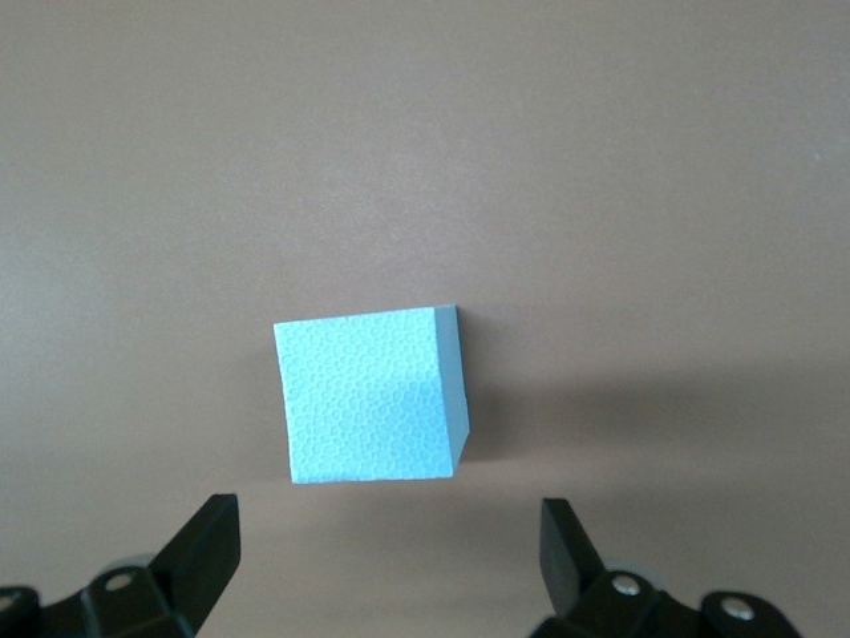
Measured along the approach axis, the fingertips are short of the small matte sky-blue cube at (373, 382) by 21 mm.
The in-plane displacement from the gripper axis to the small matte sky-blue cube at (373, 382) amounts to 8 mm left and 36 mm up.
